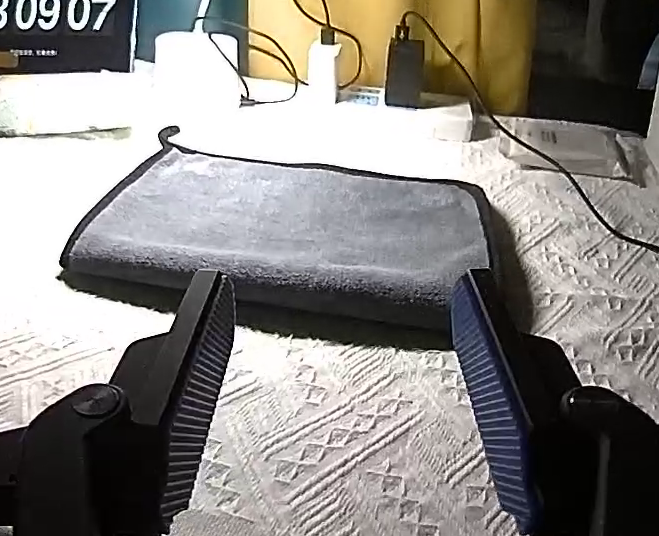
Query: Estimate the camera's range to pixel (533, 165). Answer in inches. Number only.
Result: 23.0
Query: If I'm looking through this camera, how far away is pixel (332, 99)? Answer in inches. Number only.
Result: 24.7
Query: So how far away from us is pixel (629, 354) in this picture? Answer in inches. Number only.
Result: 14.5
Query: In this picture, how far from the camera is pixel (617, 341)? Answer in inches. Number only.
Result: 14.8
